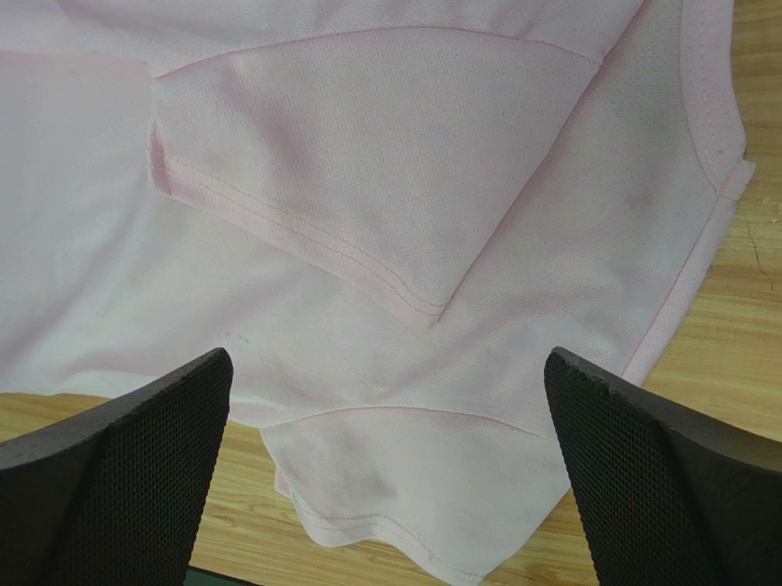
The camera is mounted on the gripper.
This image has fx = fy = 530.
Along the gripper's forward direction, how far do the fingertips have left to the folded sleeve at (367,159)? Close to 10.6 centimeters.
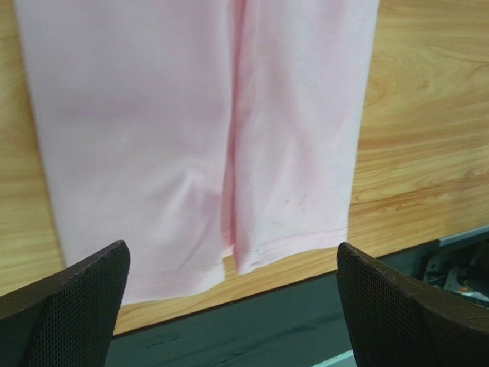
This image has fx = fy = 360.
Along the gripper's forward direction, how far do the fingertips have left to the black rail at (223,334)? Close to 3.4 centimeters.
